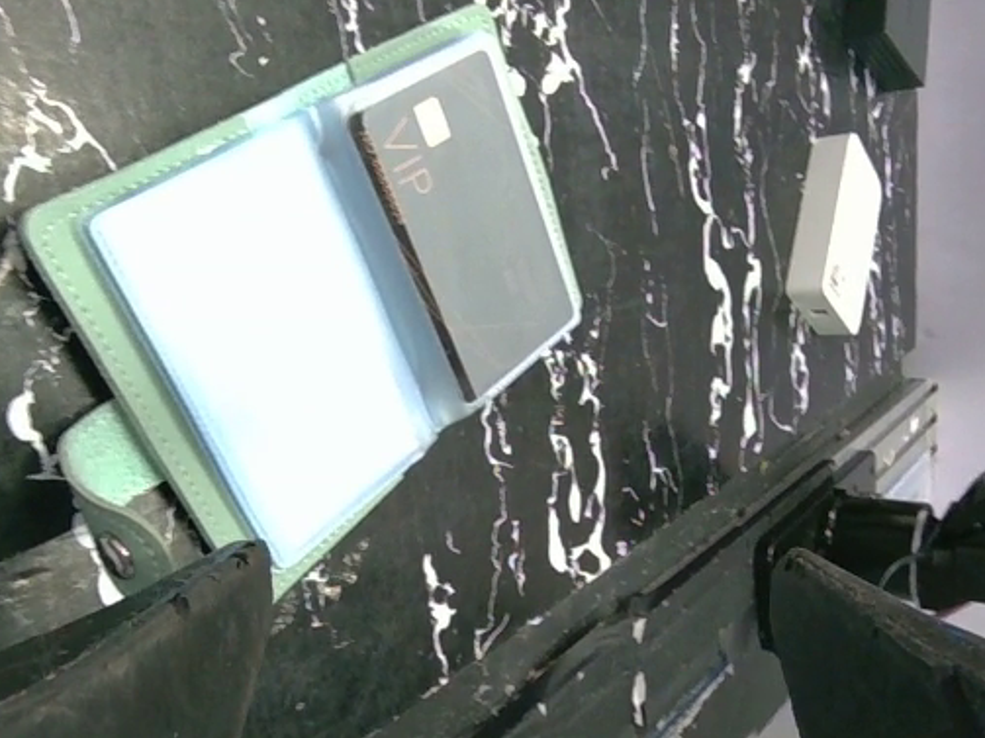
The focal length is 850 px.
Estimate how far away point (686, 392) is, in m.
0.393
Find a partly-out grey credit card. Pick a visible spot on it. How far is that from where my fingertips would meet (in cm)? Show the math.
Where the fingertips would meet: pixel (517, 561), depth: about 14.9 cm
Partly-out grey credit card: pixel (433, 134), depth: about 22.6 cm
Ahead = object depth - fingertip depth = 22.6 - 14.9 = 7.7 cm
Right of the fingertips: about -2.4 cm
Down from the fingertips: about -10.5 cm
Distance = sqrt(ahead^2 + right^2 + down^2) = sqrt(7.7^2 + (-2.4)^2 + (-10.5)^2) = 13.2 cm
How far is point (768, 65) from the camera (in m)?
0.438
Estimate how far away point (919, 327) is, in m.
0.752
